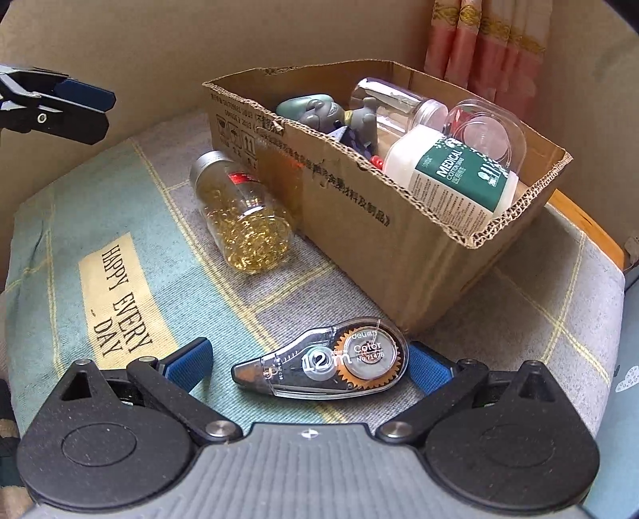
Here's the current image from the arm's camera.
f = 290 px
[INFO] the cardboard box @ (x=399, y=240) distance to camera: 0.12 m
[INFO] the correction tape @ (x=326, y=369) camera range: 0.12 m
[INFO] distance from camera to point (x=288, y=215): 0.18 m
